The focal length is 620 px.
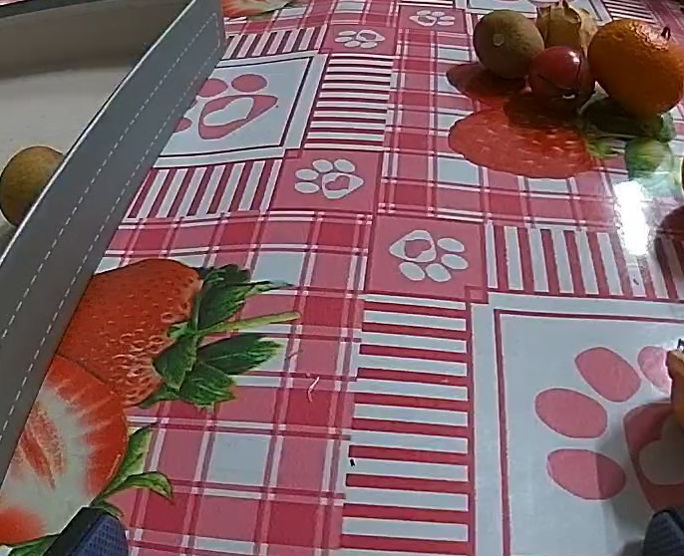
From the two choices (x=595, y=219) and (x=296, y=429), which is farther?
(x=595, y=219)

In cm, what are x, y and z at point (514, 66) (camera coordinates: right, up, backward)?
(6.0, 7.7, -20.4)

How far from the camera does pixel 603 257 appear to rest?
153 millimetres

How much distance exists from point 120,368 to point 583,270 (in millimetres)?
119

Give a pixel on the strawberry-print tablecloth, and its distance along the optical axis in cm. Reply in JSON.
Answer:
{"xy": [419, 417], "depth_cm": 12.6}

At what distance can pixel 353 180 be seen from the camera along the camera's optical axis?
0.178 m

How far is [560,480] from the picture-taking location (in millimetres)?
113

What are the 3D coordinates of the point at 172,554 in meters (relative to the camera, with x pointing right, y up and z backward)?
(-0.034, -0.053, -0.108)

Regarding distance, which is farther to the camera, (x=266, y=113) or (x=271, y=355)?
(x=266, y=113)

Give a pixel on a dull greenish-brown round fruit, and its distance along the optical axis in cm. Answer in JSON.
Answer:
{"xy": [27, 183], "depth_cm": 15.3}

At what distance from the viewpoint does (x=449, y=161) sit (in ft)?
0.600

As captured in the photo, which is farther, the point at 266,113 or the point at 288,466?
the point at 266,113

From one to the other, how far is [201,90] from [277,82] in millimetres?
30

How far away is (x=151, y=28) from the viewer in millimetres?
238

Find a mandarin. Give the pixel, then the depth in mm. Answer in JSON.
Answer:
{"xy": [638, 66], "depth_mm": 179}

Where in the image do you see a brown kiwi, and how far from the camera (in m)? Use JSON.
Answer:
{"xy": [506, 44], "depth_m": 0.202}

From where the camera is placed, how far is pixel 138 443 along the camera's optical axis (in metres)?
0.126

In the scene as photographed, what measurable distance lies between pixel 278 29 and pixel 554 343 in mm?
191

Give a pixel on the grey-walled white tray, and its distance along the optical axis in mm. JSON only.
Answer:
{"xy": [70, 218], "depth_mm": 144}

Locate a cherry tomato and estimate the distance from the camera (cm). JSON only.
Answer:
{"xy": [560, 71], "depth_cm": 18.9}

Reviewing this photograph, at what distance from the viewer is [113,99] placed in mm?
157

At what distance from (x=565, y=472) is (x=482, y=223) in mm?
74

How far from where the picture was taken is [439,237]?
16.1 cm
